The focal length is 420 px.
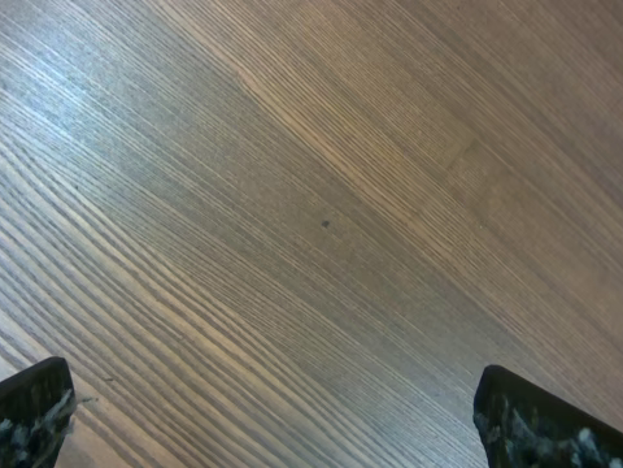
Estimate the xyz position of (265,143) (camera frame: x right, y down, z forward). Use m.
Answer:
(-0.032, -0.061, 0.286)

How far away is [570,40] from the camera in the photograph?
37.7 cm

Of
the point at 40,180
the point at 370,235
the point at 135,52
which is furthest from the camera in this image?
the point at 370,235

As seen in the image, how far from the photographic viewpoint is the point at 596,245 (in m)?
0.371

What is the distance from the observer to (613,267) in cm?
37.6

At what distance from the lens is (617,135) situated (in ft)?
1.268

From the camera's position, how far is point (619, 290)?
14.81 inches

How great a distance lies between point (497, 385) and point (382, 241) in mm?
220

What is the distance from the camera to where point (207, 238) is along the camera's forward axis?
0.886 ft

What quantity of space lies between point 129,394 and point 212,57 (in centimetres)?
22.3

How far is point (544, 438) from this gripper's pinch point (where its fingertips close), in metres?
0.052

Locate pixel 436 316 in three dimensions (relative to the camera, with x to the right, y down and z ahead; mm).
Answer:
(92, 61, 319)

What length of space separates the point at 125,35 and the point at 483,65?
0.271 m

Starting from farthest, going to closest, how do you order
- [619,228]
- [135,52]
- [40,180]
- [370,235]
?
[619,228], [370,235], [135,52], [40,180]

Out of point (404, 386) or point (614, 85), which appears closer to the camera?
point (404, 386)

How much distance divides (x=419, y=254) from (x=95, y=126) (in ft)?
0.783

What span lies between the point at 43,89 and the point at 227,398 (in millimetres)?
225

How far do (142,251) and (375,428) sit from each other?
7.92 inches

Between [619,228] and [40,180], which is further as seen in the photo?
[619,228]

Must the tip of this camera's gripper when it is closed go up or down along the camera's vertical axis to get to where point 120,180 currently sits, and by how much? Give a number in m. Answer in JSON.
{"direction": "up", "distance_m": 0.068}

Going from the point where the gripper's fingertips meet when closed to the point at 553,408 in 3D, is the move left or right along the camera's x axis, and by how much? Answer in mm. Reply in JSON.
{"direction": "right", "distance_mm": 50}

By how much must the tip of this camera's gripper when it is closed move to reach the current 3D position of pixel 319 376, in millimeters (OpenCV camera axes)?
(14, 63, 194)

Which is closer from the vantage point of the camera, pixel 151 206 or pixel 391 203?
pixel 151 206

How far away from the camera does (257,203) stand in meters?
0.282

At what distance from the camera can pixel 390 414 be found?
0.994 feet

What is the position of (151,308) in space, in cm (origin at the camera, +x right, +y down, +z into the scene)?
(-10.1, 4.7, 25.7)

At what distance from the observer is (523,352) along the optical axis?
0.342 meters
